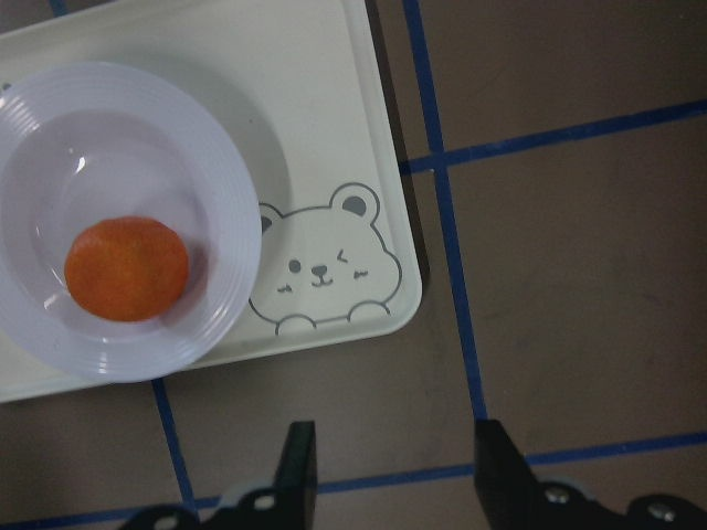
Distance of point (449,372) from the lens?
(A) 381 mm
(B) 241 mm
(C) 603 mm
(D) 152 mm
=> (A)
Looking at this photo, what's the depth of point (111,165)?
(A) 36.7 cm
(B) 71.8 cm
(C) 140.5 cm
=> (A)
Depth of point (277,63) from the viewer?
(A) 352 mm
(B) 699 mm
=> (A)
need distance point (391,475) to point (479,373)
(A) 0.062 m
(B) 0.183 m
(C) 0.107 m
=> (C)
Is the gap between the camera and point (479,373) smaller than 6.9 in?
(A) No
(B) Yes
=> (A)
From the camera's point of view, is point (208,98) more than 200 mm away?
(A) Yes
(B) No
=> (A)
